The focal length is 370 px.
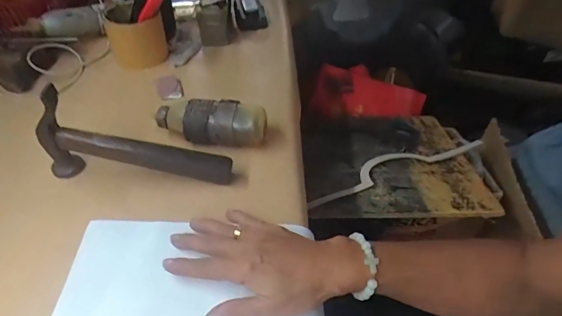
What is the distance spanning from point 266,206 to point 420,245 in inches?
6.13

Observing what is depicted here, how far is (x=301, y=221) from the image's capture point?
0.382 m

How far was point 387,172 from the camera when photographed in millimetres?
637

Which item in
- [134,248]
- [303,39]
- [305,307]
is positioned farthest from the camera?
[303,39]

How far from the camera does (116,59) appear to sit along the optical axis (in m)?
0.559

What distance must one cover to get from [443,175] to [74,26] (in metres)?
0.641

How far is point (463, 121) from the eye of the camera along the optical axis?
4.503 feet

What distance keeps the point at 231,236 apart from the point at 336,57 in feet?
2.181

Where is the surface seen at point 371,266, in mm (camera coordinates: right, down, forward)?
(74, 89, 305)

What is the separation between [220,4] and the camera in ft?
1.833

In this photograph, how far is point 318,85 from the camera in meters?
0.778

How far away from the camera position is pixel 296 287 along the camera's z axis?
0.301 metres

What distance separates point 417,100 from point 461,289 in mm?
590

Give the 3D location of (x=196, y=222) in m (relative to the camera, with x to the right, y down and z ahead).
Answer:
(-0.083, 0.063, 0.367)

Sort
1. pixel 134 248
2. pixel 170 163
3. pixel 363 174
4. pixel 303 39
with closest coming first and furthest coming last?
pixel 134 248, pixel 170 163, pixel 363 174, pixel 303 39

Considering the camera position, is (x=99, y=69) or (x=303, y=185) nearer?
(x=303, y=185)

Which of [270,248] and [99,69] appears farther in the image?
[99,69]

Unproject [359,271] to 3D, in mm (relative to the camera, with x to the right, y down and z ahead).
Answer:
(64, 93, 305)

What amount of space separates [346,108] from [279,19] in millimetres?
249

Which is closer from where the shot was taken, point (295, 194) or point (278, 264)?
point (278, 264)

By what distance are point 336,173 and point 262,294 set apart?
348 mm

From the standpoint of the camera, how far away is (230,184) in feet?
1.334

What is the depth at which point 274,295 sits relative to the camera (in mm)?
298
